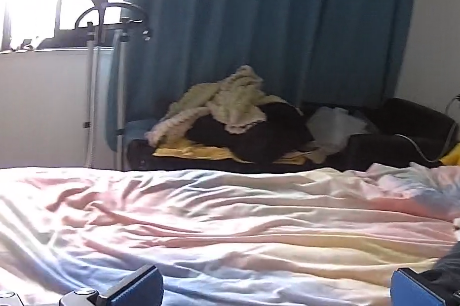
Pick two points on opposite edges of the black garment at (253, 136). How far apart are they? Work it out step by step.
Actual size ≈ 45.4 cm
Endpoints: (208, 145), (306, 126)
Apparent size = √((306 − 208)² + (145 − 126)²) = 100 px
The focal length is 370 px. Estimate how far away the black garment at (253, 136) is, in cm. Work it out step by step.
Distance from the camera = focal length × actual size ÷ apparent size = 370 × 45.4 ÷ 100 = 168.0 cm
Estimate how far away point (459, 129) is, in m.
1.806
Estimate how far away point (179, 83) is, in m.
1.802
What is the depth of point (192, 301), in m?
0.502
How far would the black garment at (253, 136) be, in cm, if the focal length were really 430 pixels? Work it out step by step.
Distance from the camera = focal length × actual size ÷ apparent size = 430 × 45.4 ÷ 100 = 195.2 cm
